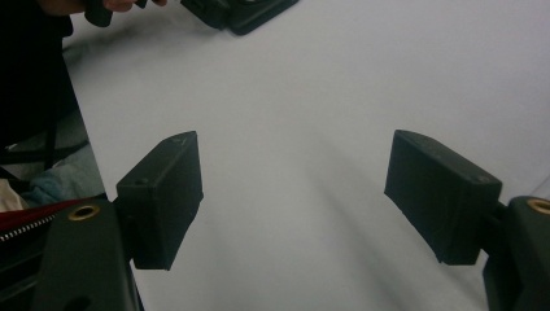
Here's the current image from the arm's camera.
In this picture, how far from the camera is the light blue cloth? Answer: 29.7 centimetres.
